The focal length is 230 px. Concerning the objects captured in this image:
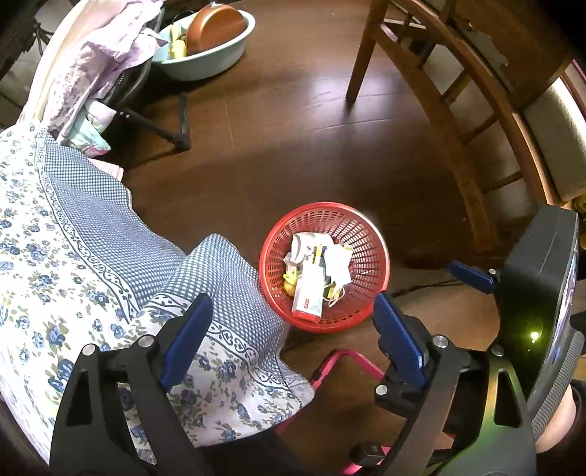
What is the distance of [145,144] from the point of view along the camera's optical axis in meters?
0.577

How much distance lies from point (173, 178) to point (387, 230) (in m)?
0.599

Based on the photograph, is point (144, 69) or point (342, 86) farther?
point (342, 86)

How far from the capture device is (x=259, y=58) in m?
0.620

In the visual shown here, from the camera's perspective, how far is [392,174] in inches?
22.04

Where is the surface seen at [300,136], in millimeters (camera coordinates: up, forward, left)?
(266, 574, -20)

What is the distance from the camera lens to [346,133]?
576 millimetres

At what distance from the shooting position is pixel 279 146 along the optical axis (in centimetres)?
57.0

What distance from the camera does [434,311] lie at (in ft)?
1.672

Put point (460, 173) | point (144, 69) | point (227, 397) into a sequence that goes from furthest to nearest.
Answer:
point (144, 69), point (460, 173), point (227, 397)

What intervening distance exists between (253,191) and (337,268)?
0.290 meters

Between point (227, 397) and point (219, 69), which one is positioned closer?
point (227, 397)

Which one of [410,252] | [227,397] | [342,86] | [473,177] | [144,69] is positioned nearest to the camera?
[227,397]

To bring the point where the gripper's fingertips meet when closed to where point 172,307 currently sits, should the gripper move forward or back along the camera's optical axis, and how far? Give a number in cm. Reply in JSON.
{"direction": "forward", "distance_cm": 2.0}

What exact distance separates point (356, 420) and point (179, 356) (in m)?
0.656

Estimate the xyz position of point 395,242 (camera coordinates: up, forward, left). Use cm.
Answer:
(-2.1, 53.6, -25.9)

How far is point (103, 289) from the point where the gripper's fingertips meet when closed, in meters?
0.156

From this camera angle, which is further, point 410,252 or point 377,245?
point 410,252

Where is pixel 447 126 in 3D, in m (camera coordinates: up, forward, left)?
(0.169, 0.263, -0.241)

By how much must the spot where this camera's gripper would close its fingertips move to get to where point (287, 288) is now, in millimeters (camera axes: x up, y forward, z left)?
(-66, 283, 11)

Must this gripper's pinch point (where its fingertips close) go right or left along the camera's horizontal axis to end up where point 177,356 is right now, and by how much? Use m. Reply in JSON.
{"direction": "left", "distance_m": 0.042}

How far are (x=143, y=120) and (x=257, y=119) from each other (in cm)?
32.1

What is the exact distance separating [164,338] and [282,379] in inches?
8.79

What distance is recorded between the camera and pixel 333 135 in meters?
0.574

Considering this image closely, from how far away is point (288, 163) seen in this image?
56.3 cm

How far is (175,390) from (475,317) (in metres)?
0.781

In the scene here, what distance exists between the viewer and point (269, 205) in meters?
0.548
